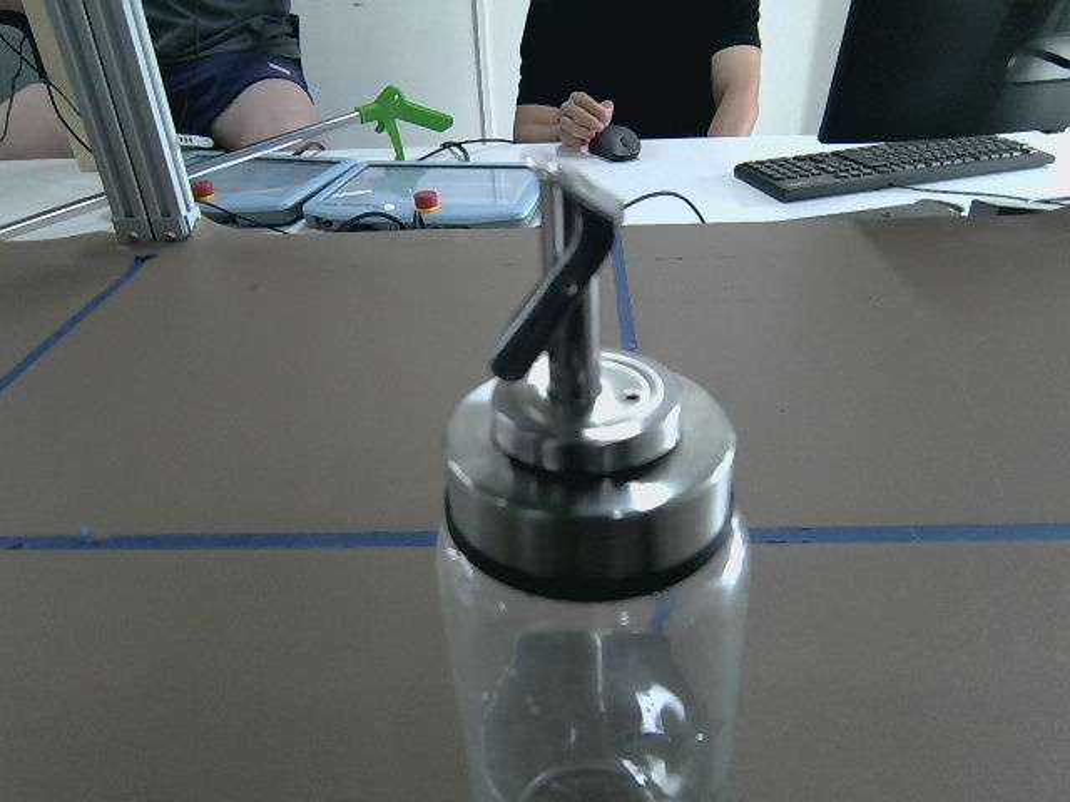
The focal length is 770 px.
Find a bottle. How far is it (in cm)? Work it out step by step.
Pixel: (596, 552)
Endpoints: (447, 482), (731, 482)
Apparent size = 731 - 447 = 284 px
Actual size: about 4.7 cm
Distance from the camera = focal length * actual size / apparent size = 770 * 4.7 / 284 = 12.7 cm
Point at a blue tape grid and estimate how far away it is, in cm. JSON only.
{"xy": [978, 533], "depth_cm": 34.6}
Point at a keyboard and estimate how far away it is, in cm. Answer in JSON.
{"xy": [886, 166], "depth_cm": 107.9}
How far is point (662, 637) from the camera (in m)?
0.129
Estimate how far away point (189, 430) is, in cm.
43.6
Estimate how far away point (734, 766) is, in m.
0.257
